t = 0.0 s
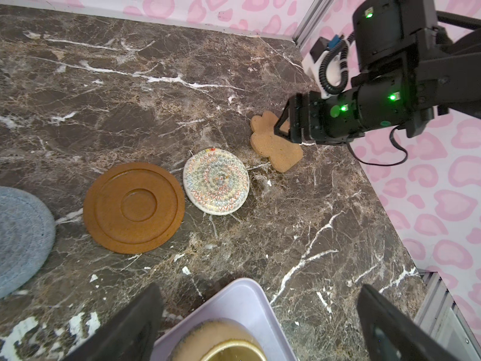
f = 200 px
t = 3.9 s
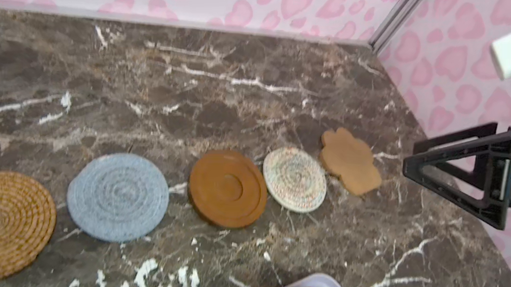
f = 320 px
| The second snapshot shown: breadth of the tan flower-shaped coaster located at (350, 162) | 13.1 cm |
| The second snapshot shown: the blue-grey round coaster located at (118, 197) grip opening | 10.5 cm |
